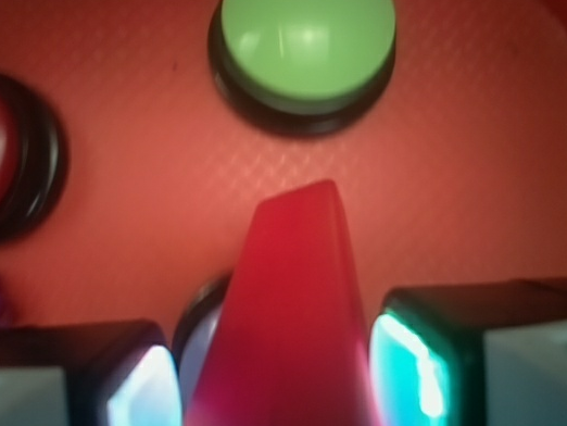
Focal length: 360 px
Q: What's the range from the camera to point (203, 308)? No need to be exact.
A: 16 centimetres.
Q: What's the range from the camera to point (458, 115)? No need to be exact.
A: 18 centimetres.
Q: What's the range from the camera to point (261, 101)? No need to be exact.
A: 15 centimetres.
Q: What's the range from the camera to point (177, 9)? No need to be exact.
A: 17 centimetres.
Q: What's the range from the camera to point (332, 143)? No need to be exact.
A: 18 centimetres.
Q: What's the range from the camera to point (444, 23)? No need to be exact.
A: 18 centimetres.
